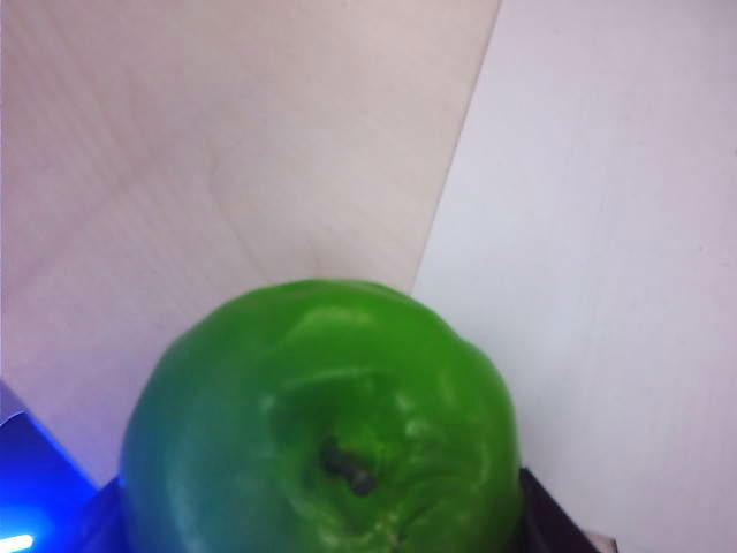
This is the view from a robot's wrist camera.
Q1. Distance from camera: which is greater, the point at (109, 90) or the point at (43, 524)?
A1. the point at (109, 90)

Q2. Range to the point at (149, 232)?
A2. 0.161 meters

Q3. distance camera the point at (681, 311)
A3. 0.165 meters

